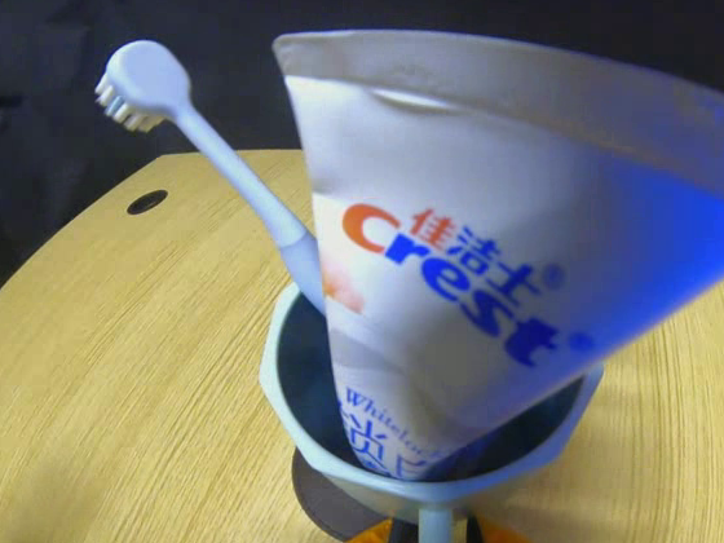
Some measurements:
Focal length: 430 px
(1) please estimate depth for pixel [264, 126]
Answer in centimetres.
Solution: About 55.5 cm
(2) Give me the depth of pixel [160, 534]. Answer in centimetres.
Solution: About 16.1 cm
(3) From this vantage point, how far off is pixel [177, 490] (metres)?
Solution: About 0.183 m
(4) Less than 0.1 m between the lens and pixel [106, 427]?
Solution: No
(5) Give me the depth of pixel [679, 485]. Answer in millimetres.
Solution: About 138 mm
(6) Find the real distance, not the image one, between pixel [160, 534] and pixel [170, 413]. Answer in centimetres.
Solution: About 8.6 cm
